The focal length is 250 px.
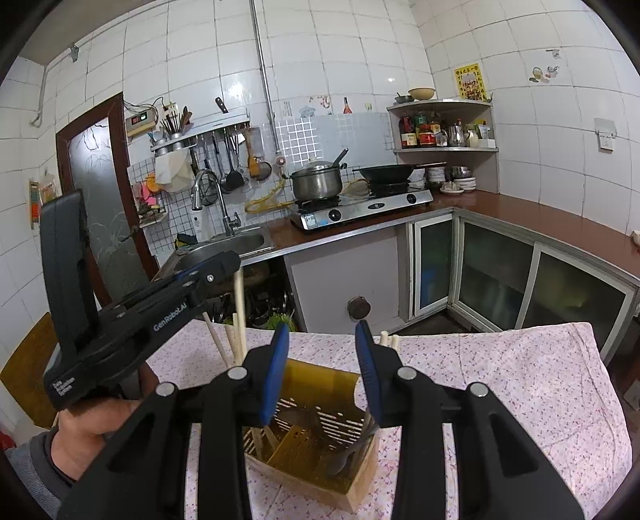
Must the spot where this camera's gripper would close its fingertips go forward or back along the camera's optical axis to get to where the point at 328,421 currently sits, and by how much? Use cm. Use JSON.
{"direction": "forward", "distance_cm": 7.7}

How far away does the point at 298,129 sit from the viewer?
4.416 ft

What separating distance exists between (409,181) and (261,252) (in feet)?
3.054

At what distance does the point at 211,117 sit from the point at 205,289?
1.431 metres

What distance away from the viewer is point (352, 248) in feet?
3.688

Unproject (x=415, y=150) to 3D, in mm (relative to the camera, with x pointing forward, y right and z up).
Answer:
(1419, 627, 744)

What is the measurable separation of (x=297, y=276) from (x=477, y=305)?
1042 mm

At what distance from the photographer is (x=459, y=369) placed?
0.323 metres

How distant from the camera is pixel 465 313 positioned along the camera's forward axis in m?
1.267

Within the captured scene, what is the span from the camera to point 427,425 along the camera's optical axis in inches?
2.09

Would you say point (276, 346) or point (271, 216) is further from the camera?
point (271, 216)

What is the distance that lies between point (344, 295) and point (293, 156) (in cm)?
87.5

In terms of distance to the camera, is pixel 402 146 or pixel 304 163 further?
pixel 402 146

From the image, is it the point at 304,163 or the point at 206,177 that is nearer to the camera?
the point at 206,177

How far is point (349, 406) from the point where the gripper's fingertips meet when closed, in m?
0.102

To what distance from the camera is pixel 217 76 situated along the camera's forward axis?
1.073 m

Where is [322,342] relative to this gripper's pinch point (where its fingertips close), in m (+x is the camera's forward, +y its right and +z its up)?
(0.323, 0.002, -0.115)

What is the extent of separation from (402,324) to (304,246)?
81.4 centimetres

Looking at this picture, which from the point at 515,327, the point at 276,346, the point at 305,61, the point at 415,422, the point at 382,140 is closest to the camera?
the point at 415,422

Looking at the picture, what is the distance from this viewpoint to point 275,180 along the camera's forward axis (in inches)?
55.34

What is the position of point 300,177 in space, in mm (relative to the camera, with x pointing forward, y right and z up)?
(1108, -96, 404)

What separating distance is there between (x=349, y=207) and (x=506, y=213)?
0.799 metres

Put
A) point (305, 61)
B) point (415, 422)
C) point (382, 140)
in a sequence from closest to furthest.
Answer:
point (415, 422)
point (305, 61)
point (382, 140)

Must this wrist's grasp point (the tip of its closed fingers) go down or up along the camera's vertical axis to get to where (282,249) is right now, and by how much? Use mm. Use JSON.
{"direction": "up", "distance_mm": 88}

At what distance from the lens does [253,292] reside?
54.14 inches

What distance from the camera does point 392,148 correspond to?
5.167 feet

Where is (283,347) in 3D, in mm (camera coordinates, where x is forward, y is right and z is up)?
(104, -17, -38)
